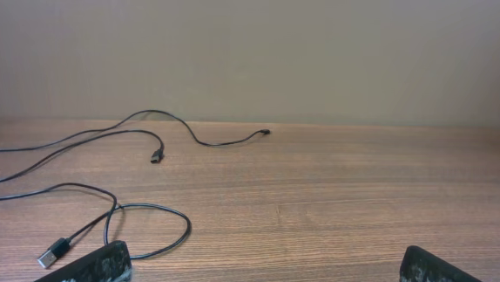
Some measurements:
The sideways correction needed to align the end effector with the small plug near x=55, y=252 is 21.8 cm left.
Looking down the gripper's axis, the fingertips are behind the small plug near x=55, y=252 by 14.2 cm.
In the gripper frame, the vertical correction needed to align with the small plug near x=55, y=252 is 14.0 cm down.
